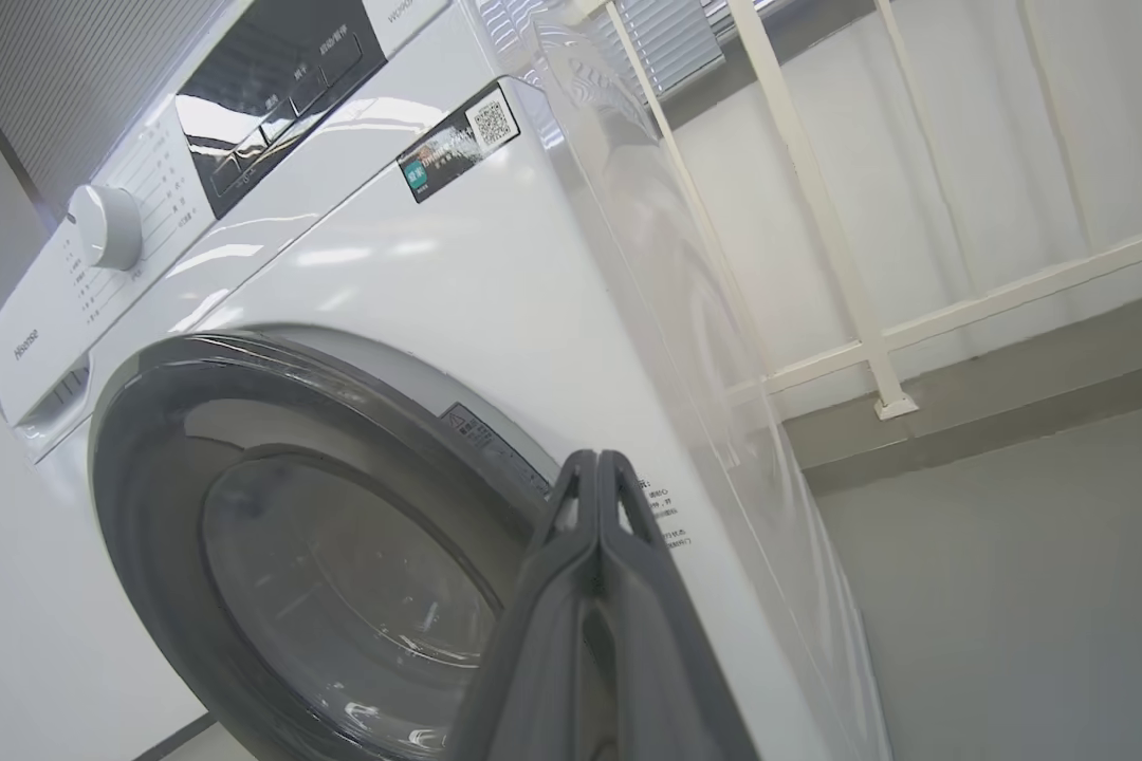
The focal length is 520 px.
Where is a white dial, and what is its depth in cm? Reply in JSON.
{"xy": [104, 209], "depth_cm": 30.4}
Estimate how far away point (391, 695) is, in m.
0.452
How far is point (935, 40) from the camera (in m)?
0.775
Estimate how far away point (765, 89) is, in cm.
81.6
